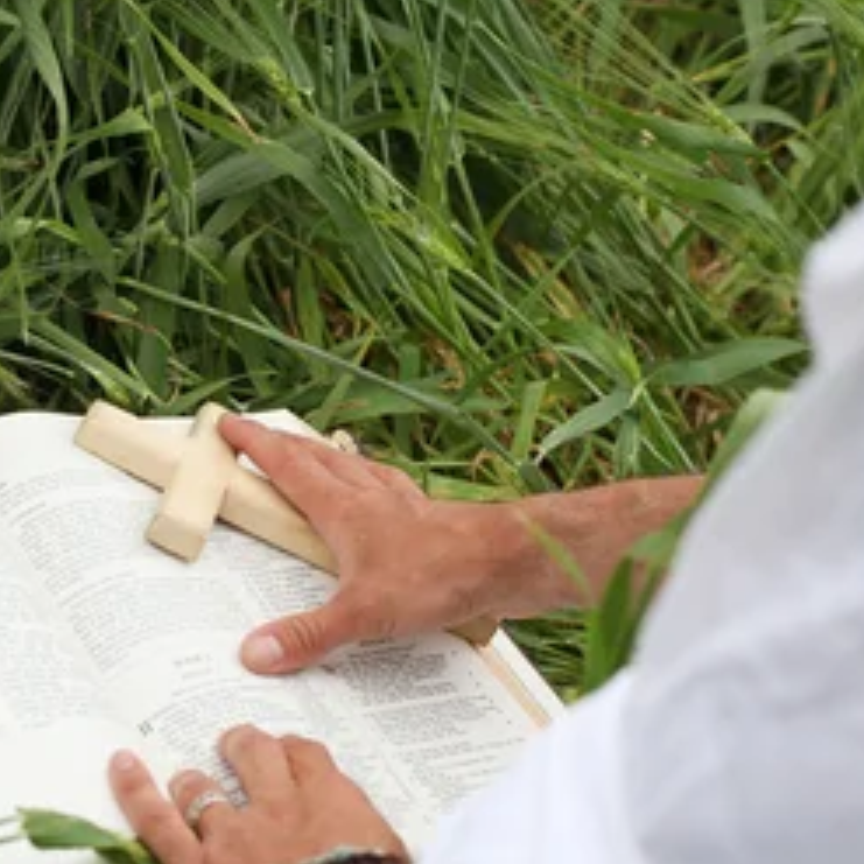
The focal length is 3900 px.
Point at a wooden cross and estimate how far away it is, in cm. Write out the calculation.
Position in the image: (211, 491)
Opposite edges: (85, 421), (484, 641)
Span in pixels = √((484 - 85)² + (641 - 421)²) = 456 px
True span ≈ 19.0 cm
Distance = focal length · true span / span in pixels = 3900 · 19.0 / 456 = 162.5 cm
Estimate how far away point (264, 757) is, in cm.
147.6
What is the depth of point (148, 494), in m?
1.619
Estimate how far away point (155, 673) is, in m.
1.532
